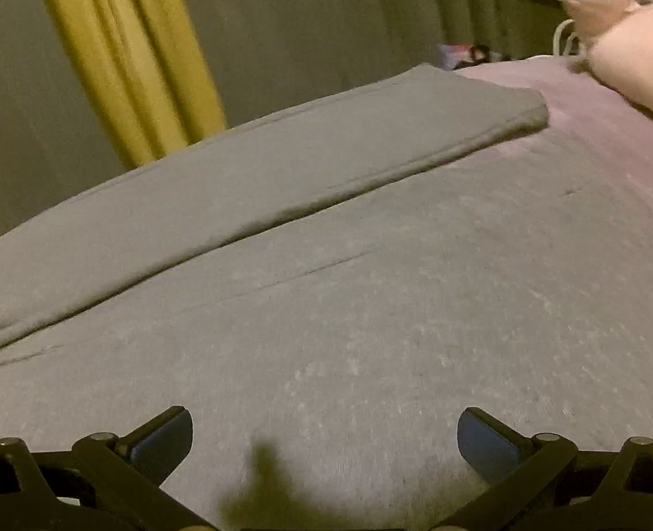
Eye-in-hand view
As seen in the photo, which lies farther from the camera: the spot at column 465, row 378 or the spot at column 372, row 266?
The spot at column 372, row 266.
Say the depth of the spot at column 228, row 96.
Roughly 111.5 centimeters.
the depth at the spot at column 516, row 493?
Roughly 6.3 centimeters.
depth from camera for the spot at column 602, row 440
Roughly 14.6 centimeters.
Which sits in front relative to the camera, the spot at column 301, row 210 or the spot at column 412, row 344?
The spot at column 412, row 344.
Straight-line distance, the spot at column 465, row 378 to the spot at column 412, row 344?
Roughly 3.2 centimeters.
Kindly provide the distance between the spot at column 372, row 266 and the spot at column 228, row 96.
Roughly 103.5 centimeters.
